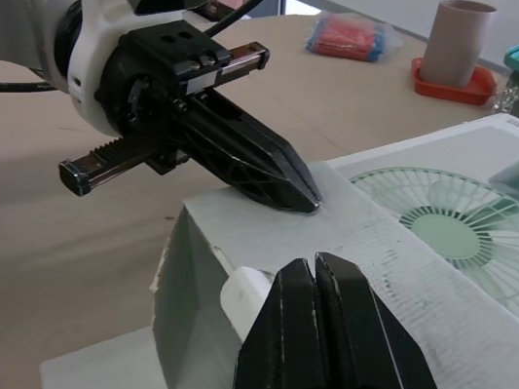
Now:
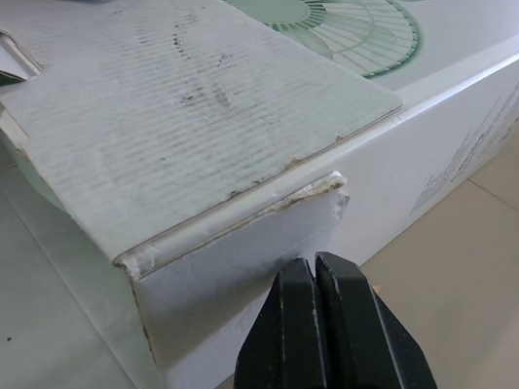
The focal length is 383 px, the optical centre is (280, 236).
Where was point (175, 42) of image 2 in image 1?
[387, 284]
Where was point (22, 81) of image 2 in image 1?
hidden
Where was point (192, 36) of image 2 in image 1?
[397, 278]
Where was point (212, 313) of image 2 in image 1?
out of view
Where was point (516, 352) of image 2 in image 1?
out of view
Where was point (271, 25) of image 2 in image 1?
[452, 262]
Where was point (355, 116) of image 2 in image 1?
out of view
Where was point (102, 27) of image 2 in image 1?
hidden
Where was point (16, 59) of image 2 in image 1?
hidden
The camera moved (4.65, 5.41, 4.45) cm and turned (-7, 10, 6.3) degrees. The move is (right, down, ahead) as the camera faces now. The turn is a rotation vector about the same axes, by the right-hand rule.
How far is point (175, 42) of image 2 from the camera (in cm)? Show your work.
Same point in image 1: (387, 284)
Lens distortion: small
Corrected for the turn = (387, 284) rotated by (7, -10, -6.3) degrees = (319, 228)
Parallax in y = 228 - 42 = 186 px
Pixels from centre = 228 - 236 = -8 px
Depth = (focal length * move down - pixels from centre * move ahead) / parallax = (383 * 5.41 - (-8) * 4.45) / 186 = (2072.03 - (-35.6)) / 186 = 2107.63 / 186 = 11.3 cm
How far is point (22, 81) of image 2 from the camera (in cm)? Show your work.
Same point in image 1: hidden, so can't triangulate
Depth by eye ~ 8.8 cm
